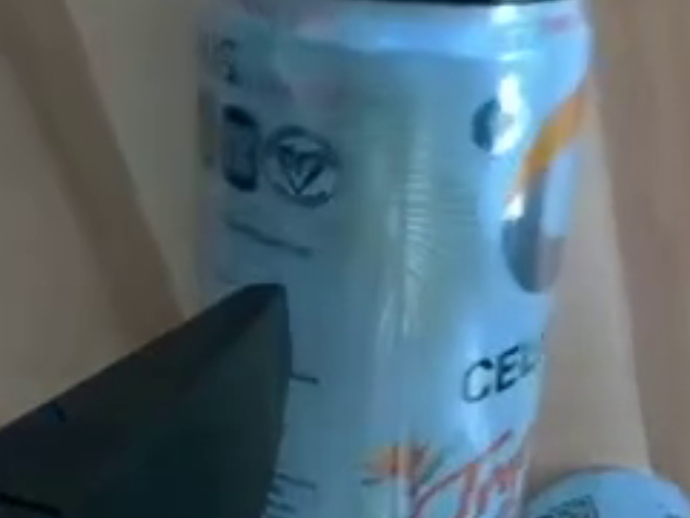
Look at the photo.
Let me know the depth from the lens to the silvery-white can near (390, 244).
It's 0.120 m away.
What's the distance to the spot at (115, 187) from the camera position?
0.177 m or so.
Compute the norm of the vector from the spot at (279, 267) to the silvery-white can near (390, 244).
About 0.016 m.
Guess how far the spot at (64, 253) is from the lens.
It's 0.183 m away.
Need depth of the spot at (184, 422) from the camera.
0.079 m or so.
